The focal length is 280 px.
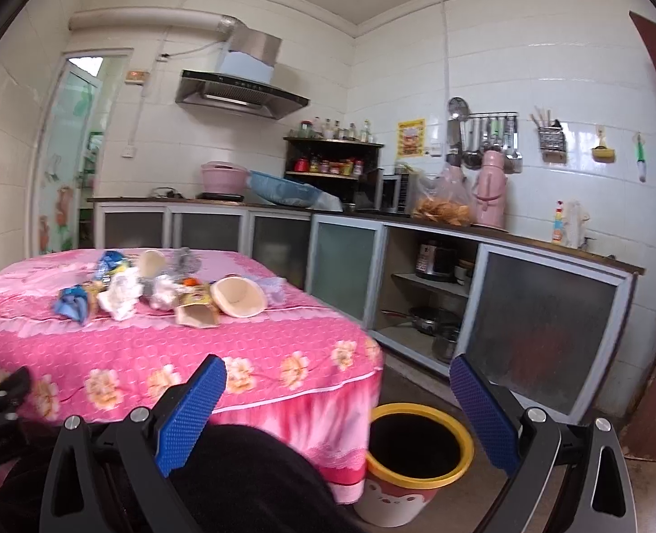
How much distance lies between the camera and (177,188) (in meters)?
1.78

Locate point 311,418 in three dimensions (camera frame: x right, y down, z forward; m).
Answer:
(-0.026, 0.225, 0.368)

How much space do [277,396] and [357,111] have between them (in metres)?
2.58

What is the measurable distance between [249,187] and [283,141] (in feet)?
2.12

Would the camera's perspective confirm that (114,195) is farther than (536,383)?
Yes

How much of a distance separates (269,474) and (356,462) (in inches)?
11.86

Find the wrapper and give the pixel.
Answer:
(72, 302)

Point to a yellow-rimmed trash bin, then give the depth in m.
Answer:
(414, 462), 0.600 m

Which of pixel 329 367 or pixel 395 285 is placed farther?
pixel 395 285

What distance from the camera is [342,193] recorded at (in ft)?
7.71

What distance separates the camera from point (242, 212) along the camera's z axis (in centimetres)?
156.4

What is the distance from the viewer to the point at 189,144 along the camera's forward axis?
5.765ft

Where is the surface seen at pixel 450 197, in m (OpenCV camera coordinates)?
(0.534, -0.305, 1.104)

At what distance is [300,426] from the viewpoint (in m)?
0.36

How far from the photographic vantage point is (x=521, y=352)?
0.80m

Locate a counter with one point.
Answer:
(430, 264)

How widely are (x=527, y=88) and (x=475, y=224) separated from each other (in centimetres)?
100.9

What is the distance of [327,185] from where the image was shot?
7.782 ft

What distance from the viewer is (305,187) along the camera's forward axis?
1.73m

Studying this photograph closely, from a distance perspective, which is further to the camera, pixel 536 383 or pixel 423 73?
pixel 423 73
